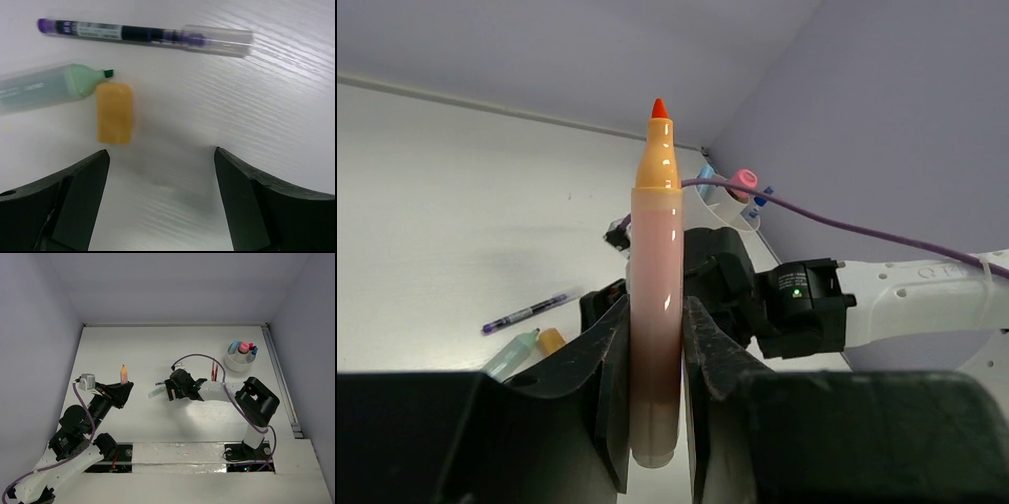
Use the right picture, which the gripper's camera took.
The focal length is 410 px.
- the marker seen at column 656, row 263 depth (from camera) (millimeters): 112
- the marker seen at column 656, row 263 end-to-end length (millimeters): 106
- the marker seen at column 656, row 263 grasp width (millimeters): 15
